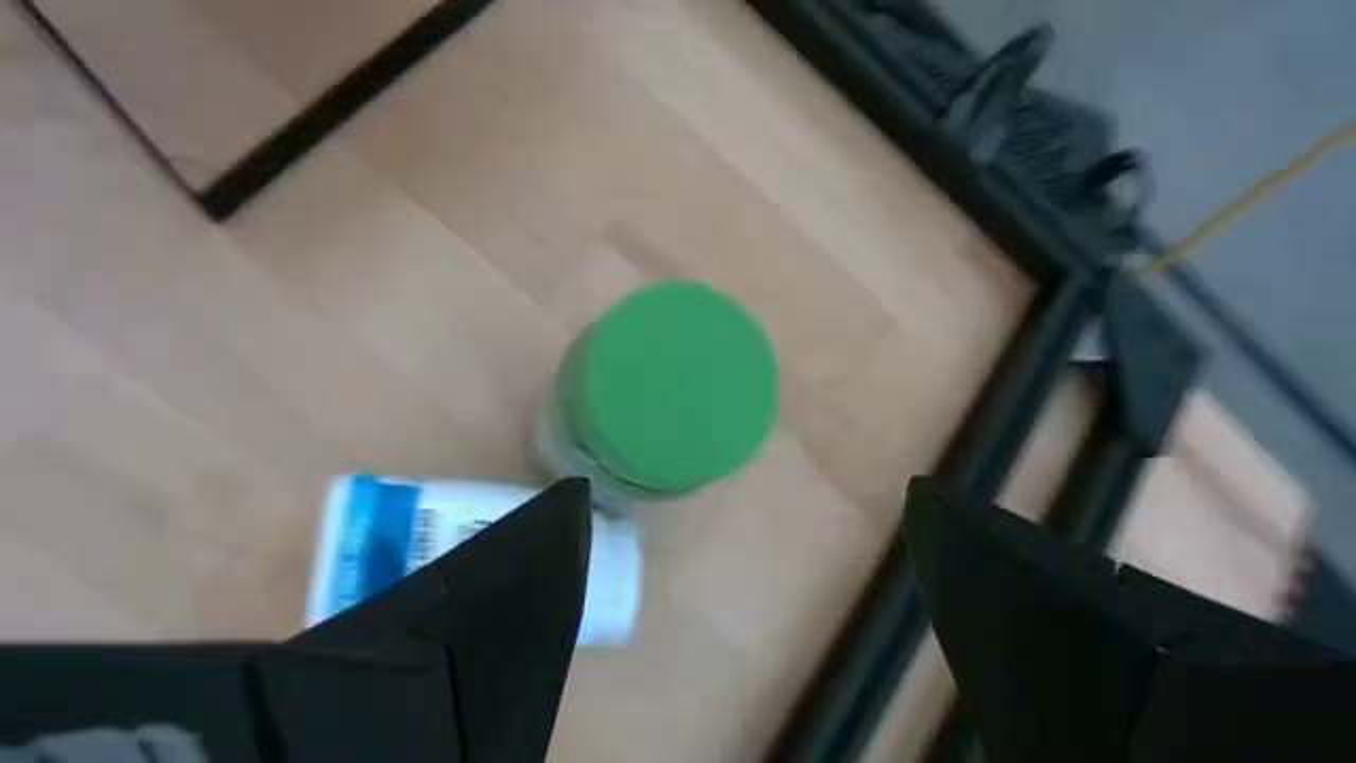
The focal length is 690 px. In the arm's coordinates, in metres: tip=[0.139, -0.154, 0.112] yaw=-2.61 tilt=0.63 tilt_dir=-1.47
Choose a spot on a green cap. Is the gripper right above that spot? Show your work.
Green cap: pixel (670, 367)
Going straight down, the gripper lands at: (682, 508)
Offset right in the image ≈ -0.004 m
Offset up in the image ≈ 0.029 m
Image right, in the arm's axes = (cos(yaw), sin(yaw)) = (cos(-2.61), sin(-2.61)) = (-0.862, -0.507)
Image up, in the arm's axes = (-sin(yaw), cos(yaw)) = (0.507, -0.862)
Move = offset right × image right + offset up × image up = -0.004 × (-0.862, -0.507) + 0.029 × (0.507, -0.862) = (0.018, -0.023) m
Goal = tip + move = (0.139, -0.154) + (0.018, -0.023) = (0.157, -0.177) m
Length of the move = √(0.018² + (-0.023)²) = 0.029 m
Lined up (within 0.02 m)? 0.029 ≥ 0.02, so no
